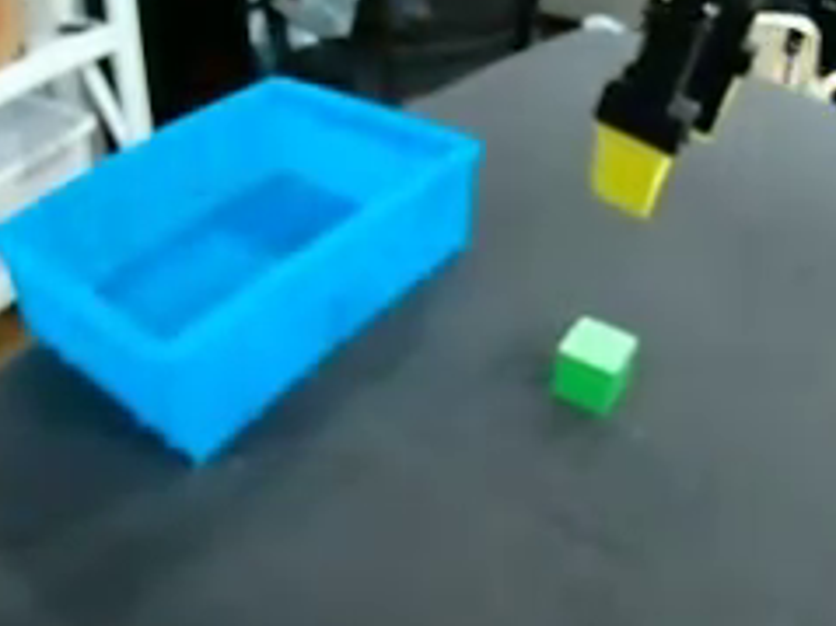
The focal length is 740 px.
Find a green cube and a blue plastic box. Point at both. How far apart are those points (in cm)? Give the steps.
Green cube: at (592, 368), depth ≈ 34.5 cm
Blue plastic box: at (246, 253), depth ≈ 41.5 cm
Offset in the image plane ≈ 21.1 cm
Depth offset = 41.5 - 34.5 = 7.0 cm
Distance = sqrt(offset in the image plane^2 + depth offset^2) = sqrt(21.1^2 + 7.0^2) = 22.2 cm
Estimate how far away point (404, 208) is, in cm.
36.4
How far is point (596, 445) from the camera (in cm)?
34.6
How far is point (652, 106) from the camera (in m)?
0.204
